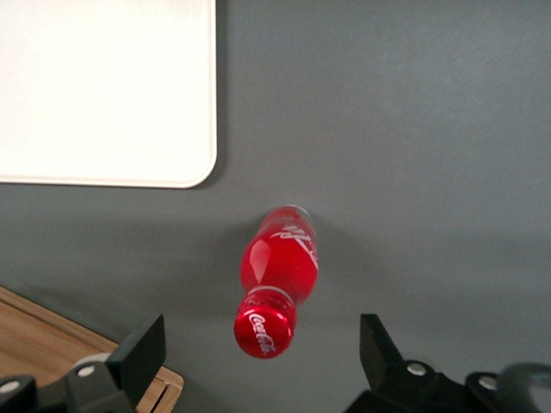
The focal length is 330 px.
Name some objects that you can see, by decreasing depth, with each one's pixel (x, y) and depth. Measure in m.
- white tray: [93, 92]; 0.317 m
- wooden board: [36, 341]; 0.316 m
- red Coca-Cola bottle: [280, 264]; 0.202 m

